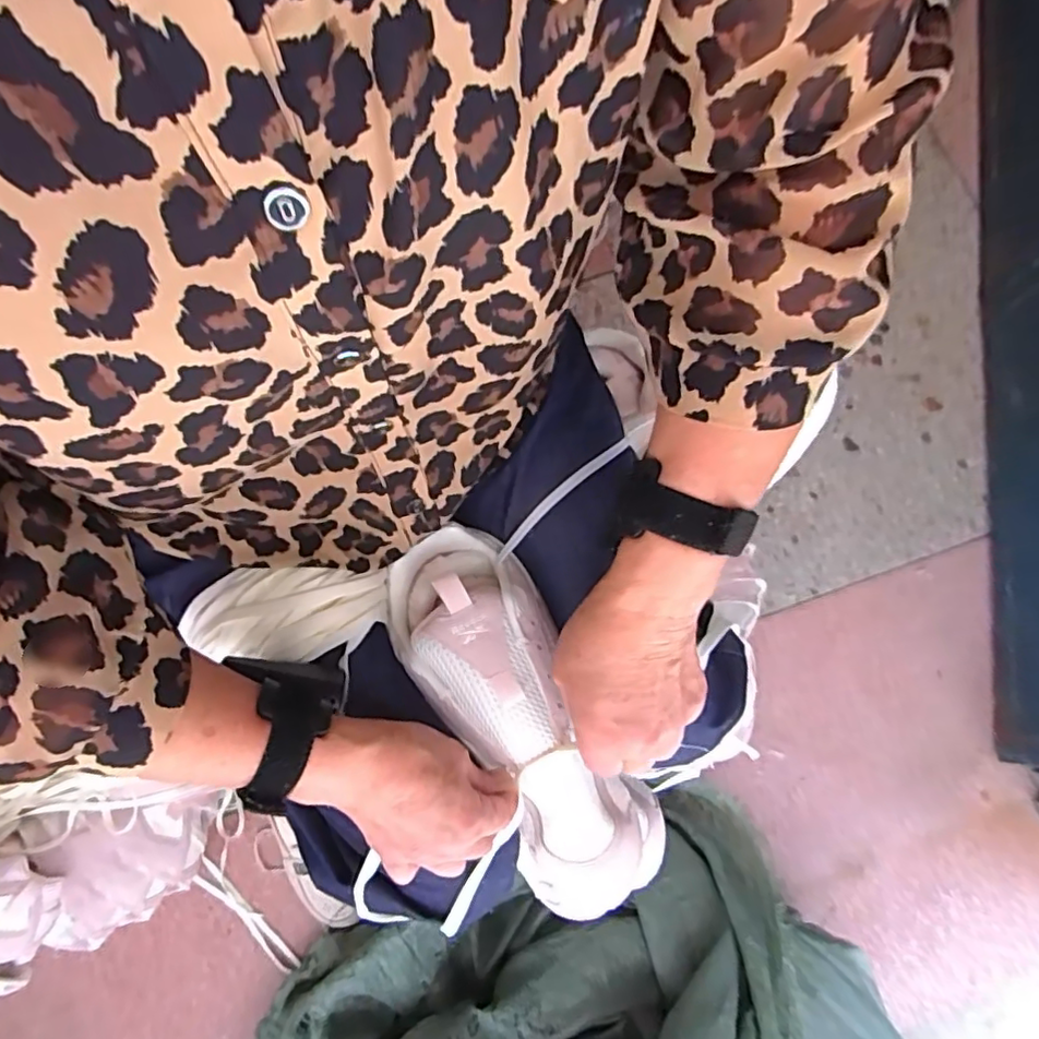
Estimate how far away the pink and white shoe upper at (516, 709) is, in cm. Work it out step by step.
Endpoints: (422, 541), (624, 899)
Actual span: about 26.2 cm
Apparent span = sqrt((624 - 422)^2 + (899 - 541)^2) = 411 px
Focal length: about 650 px
Distance from the camera = focal length * actual span / apparent span = 650 * 26.2 / 411 = 41.4 cm
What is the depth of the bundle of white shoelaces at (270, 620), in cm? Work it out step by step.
Endpoints: (182, 615), (386, 615)
Actual span: about 12.6 cm
Apparent span = 386 - 182 = 204 px
Distance from the camera = focal length * actual span / apparent span = 650 * 12.6 / 204 = 40.1 cm
